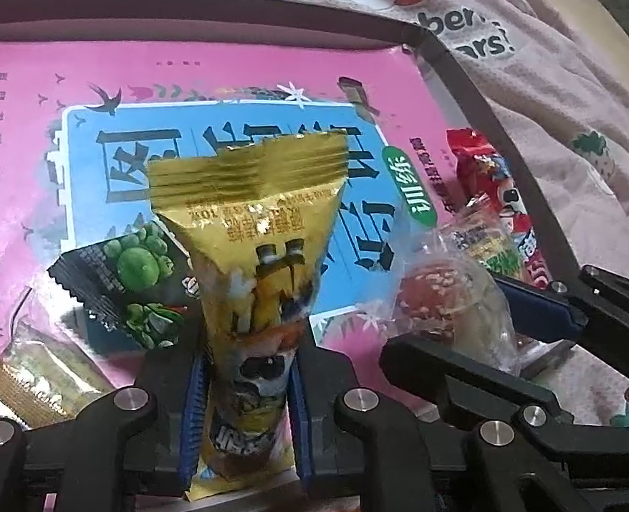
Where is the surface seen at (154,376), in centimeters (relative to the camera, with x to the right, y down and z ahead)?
(-3.2, 2.5, 8.5)

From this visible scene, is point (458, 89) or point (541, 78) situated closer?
point (458, 89)

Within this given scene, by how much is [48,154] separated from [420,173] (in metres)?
0.190

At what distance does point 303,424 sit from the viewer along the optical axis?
80 millimetres

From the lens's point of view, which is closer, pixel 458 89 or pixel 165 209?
pixel 165 209

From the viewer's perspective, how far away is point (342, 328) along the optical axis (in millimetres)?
176

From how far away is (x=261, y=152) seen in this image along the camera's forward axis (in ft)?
0.253

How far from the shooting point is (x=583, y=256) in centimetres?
26.7

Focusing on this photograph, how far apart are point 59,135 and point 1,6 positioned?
8.1 centimetres

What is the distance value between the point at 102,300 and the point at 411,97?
8.92 inches

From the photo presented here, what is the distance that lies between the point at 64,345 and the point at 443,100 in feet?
0.861

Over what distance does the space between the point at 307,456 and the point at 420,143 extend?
0.708 feet

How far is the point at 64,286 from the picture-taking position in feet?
0.379

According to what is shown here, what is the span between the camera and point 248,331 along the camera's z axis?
0.263ft

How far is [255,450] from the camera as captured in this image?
0.358ft

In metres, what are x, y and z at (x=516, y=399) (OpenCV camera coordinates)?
(0.055, 0.039, 0.106)

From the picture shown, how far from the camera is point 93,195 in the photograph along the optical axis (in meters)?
0.156

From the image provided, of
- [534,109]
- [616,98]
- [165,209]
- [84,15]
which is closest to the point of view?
[165,209]

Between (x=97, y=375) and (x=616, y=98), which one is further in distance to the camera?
(x=616, y=98)

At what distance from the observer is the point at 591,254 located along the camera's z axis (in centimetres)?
27.1

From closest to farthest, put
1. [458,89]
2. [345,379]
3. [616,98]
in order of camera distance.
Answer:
[345,379], [458,89], [616,98]

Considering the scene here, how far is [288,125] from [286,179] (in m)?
0.145

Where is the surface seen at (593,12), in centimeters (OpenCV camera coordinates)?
(79.9, -61.6, 89.9)
